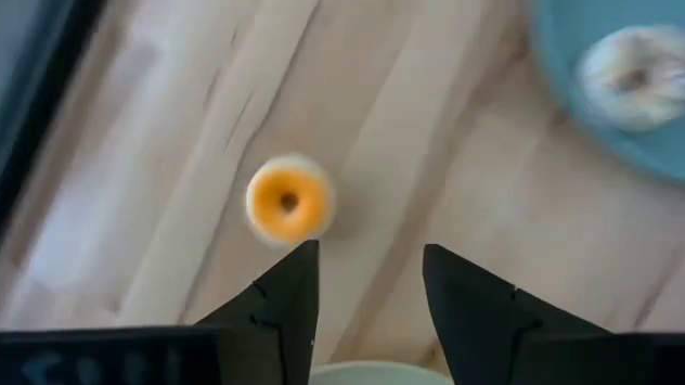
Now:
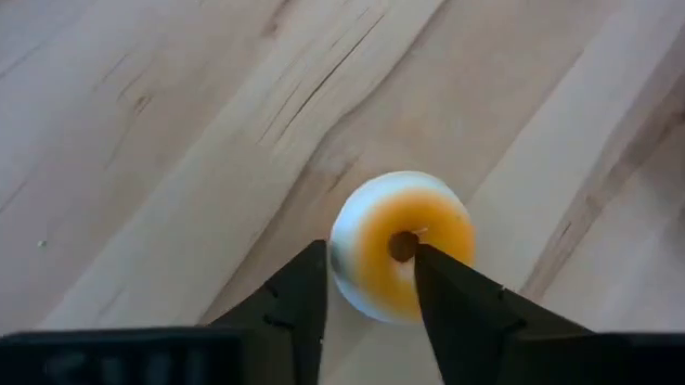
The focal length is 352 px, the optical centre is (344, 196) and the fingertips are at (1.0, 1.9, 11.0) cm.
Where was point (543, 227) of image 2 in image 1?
[408, 169]
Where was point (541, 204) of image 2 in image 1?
[402, 153]
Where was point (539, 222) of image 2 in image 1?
[403, 166]
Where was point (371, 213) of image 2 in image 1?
[253, 189]
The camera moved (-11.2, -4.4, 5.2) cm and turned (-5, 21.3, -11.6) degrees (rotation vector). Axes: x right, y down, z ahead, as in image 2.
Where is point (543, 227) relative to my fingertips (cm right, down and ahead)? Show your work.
In image 1: (408, 169)
Lens distortion: small
With the camera's turn undone = (408, 169) rotated by (5, -21.3, 11.6) degrees = (284, 138)
Shift in x = 284 - 543 = -259 px
Pixels from centre = 284 - 344 = -60 px
Depth = (focal length * move right - pixels from centre * move ahead) / shift = (352 * (-11.2) - (-60) * 5.2) / (-259) = (-3942.4 - (-312)) / (-259) = -3630.4 / (-259) = 14.0 cm
Right of the camera = (x - centre x) * depth / focal length = (543 - 344) * 14.0 / 352 = 7.9 cm
Down from the camera = (y - centre y) * depth / focal length = (227 - 196) * 14.0 / 352 = 1.2 cm
Offset = (right, down, depth) - fingertips = (7.9, 1.2, 14.0) - (1.0, 1.9, 11.0) = (6.9, -0.7, 3.0) cm
Is that point where the fingertips would close? no
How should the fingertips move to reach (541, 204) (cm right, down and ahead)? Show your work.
In image 1: (402, 153)
Lens distortion: small
With the camera's turn undone = (402, 153) rotated by (5, -21.3, 11.6) degrees = (281, 120)
Shift in x = 281 - 541 = -260 px
Pixels from centre = 281 - 344 = -63 px
Depth = (focal length * move right - pixels from centre * move ahead) / shift = (352 * (-11.2) - (-63) * 5.2) / (-260) = (-3942.4 - (-327.6)) / (-260) = -3614.8 / (-260) = 13.9 cm
Right of the camera = (x - centre x) * depth / focal length = (541 - 344) * 13.9 / 352 = 7.8 cm
Down from the camera = (y - centre y) * depth / focal length = (204 - 196) * 13.9 / 352 = 0.3 cm
Offset = (right, down, depth) - fingertips = (7.8, 0.3, 13.9) - (1.0, 1.9, 11.0) = (6.8, -1.6, 2.9) cm
Is that point where the fingertips would close? no
